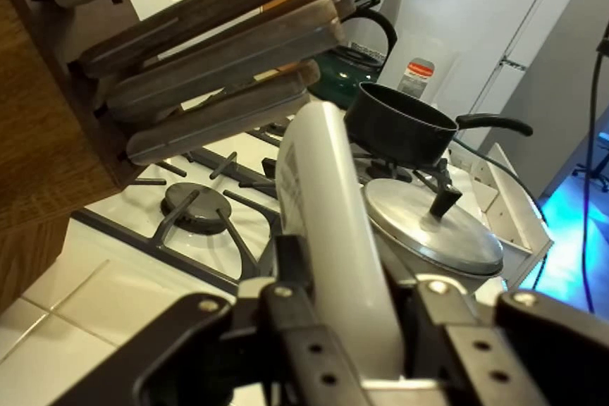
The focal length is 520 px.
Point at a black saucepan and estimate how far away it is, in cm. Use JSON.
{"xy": [404, 123], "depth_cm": 83.1}
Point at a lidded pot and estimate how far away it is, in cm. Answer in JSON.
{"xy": [432, 230], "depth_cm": 51.3}
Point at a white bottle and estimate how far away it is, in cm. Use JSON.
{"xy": [330, 208], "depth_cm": 15.8}
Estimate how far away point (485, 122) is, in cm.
92.6
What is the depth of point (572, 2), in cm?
181.1
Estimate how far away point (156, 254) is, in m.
0.494
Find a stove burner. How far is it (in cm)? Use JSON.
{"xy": [195, 207], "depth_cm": 58.3}
